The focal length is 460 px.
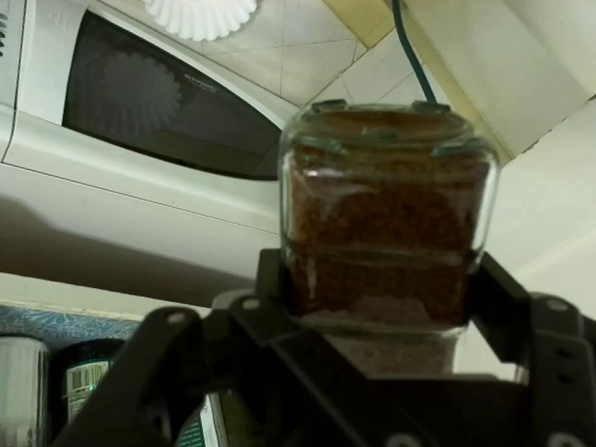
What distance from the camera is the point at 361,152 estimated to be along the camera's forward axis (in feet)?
0.405

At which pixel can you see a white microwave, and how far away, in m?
[159, 180], 0.396 m

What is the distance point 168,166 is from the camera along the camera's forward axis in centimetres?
40.8

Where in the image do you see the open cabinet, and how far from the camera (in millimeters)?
[41, 297], 321 millimeters

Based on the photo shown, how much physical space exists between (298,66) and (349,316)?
58.4 cm

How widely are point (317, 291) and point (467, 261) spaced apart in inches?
1.72

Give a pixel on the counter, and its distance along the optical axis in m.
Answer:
(314, 59), 0.661 m

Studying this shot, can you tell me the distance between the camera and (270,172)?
0.544 metres

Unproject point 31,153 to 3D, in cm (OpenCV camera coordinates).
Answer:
(-19.5, -5.1, 32.9)

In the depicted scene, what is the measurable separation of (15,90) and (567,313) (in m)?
0.375

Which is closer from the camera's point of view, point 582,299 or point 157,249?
point 582,299

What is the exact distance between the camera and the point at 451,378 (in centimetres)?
9.7

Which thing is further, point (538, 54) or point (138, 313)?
point (538, 54)

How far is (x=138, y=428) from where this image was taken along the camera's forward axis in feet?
0.260

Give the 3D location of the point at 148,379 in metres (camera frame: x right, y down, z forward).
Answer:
(-0.030, 0.031, 0.091)

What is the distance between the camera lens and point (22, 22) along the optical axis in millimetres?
380

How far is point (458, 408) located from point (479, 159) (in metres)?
0.065

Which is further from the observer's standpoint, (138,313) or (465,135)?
(138,313)

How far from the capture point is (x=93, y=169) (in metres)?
0.361

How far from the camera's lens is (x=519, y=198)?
1.231 ft
